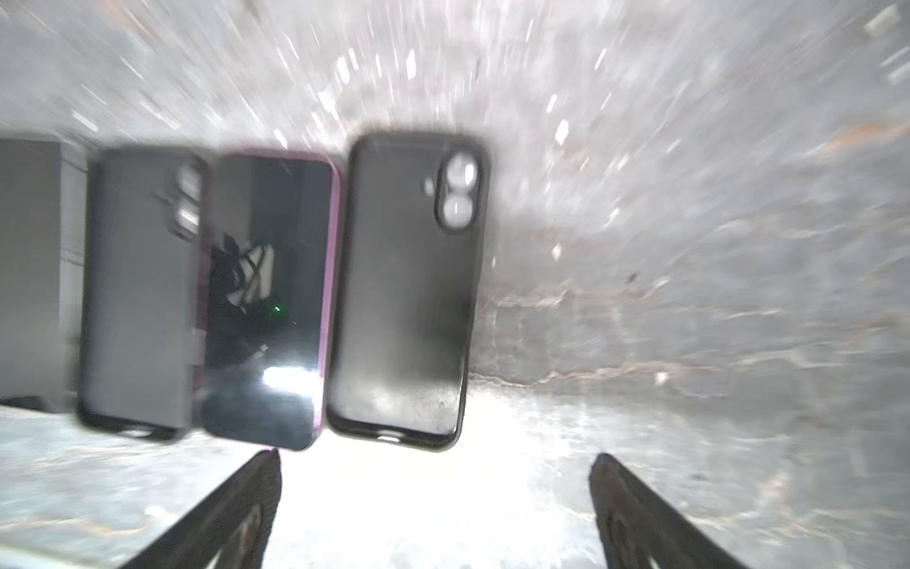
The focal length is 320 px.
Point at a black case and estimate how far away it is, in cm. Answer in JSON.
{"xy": [409, 290], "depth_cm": 16.8}
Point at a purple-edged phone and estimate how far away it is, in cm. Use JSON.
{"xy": [268, 295], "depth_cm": 17.1}
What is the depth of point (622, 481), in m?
0.073
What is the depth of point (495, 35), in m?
0.164
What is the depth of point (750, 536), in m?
0.159
